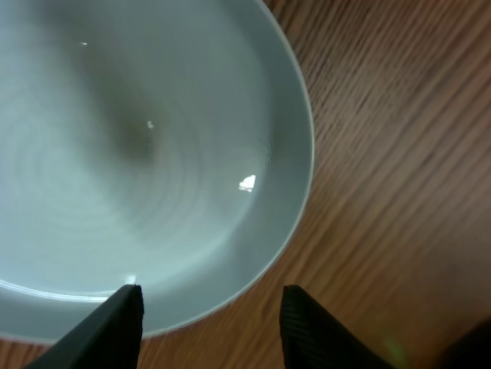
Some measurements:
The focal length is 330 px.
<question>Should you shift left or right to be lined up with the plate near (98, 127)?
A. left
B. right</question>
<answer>A</answer>
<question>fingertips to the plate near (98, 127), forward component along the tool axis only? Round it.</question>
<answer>2 in.</answer>
